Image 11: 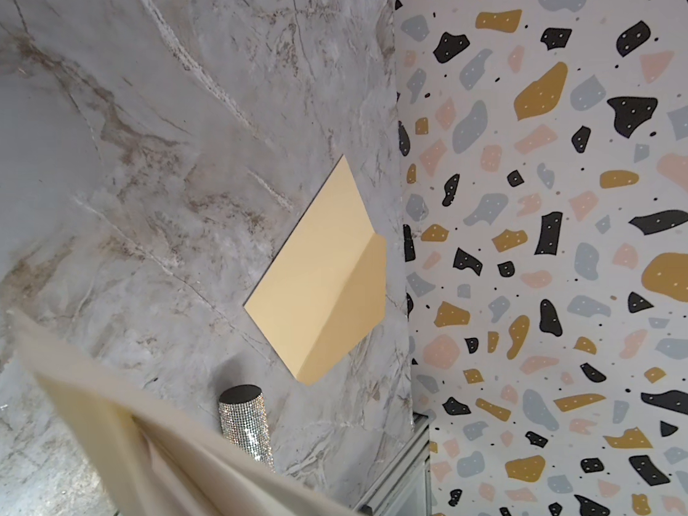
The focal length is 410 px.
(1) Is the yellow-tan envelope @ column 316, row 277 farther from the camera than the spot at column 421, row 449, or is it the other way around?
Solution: spot at column 421, row 449
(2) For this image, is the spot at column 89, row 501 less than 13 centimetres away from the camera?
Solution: No.
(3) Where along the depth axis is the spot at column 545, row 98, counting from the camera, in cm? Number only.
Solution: 57.3
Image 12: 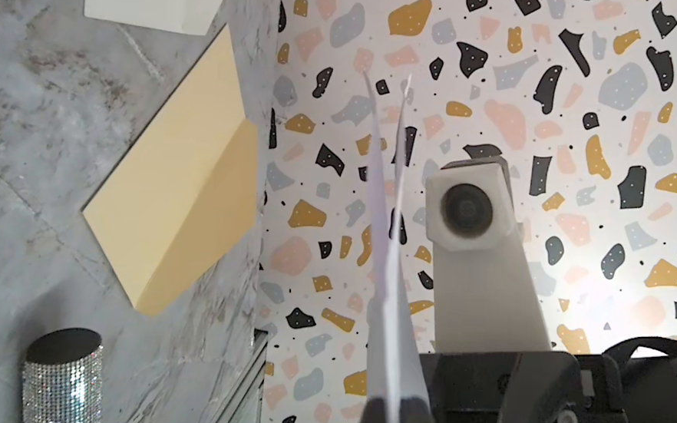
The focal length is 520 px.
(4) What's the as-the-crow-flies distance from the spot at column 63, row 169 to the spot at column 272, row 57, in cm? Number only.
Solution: 33.4
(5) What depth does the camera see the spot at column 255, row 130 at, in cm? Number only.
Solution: 59.4
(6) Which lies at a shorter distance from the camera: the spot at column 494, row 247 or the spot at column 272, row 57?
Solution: spot at column 494, row 247
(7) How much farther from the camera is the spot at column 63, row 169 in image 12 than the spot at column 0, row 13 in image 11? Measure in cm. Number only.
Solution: 10.6
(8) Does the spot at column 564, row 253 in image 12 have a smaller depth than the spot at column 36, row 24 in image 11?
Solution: No.
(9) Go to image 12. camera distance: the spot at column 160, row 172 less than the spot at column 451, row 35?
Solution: Yes.
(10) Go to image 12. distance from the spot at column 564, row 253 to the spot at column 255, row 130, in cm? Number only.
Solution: 43.6
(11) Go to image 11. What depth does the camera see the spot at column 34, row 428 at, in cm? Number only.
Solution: 21.8
